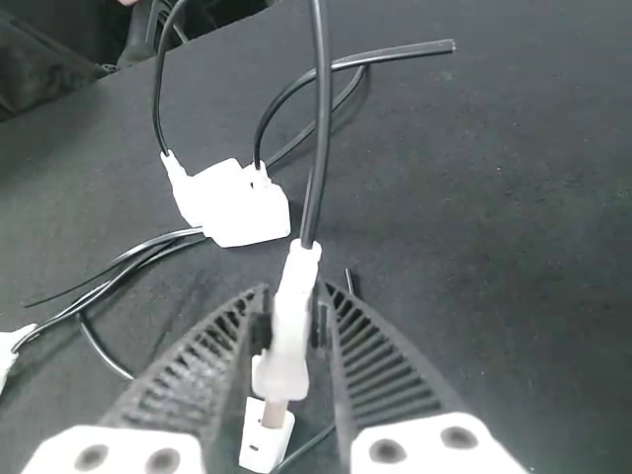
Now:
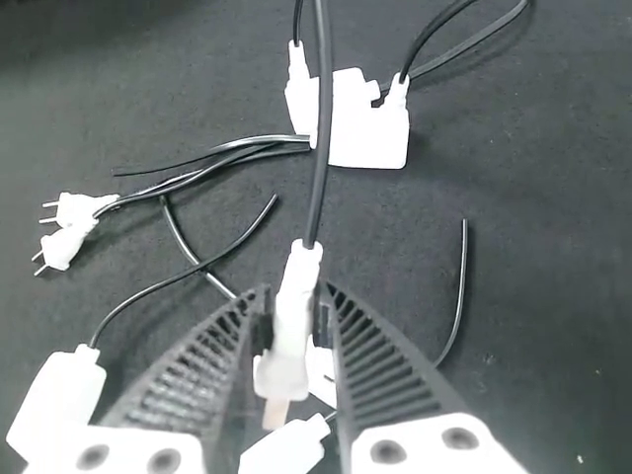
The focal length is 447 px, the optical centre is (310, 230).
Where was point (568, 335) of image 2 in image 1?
[449, 348]
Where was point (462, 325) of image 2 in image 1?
hidden
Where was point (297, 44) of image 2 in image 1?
[167, 154]
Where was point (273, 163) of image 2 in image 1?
[176, 258]
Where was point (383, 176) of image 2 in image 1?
[273, 246]
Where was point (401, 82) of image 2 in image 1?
[257, 168]
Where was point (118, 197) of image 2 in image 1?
[35, 325]
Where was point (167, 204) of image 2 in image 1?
[83, 321]
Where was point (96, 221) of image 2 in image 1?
[15, 355]
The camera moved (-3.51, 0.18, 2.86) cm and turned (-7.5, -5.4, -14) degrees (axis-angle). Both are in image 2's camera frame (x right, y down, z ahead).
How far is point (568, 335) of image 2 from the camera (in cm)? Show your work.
In image 1: (449, 348)
Lens distortion: small
Corrected for the turn = (449, 348) rotated by (7.5, 5.4, 14) degrees = (465, 325)
Shift in x = 465 - 568 = -103 px
Pixels from centre = 465 - 310 = 155 px
Depth = (focal length * move right - pixels from centre * move ahead) / shift = (447 * (-3.51) - 155 * 2.86) / (-103) = (-1568.97 - 443.3) / (-103) = -2012.27 / (-103) = 19.5 cm
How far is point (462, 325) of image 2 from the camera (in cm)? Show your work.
In image 1: hidden, so can't triangulate
Depth ~ 21.1 cm
